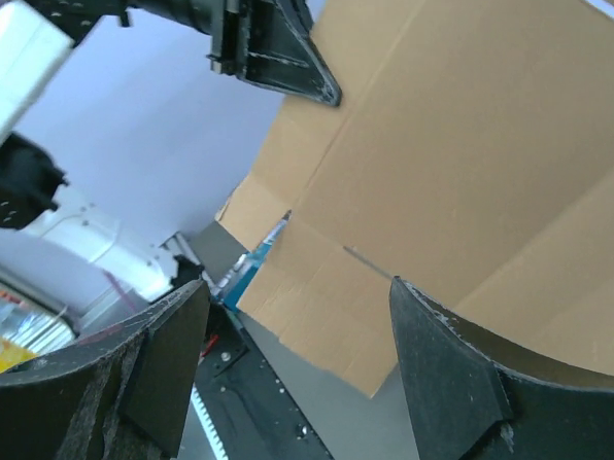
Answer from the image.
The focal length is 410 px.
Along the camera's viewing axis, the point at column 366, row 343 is 41.1 cm out.
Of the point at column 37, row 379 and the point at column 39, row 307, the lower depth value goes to the point at column 37, row 379.
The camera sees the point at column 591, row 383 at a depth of 6.1 cm.
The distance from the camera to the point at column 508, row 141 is 28.5 cm.
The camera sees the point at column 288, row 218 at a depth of 38.0 cm.
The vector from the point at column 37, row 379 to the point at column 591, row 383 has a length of 8.6 cm.
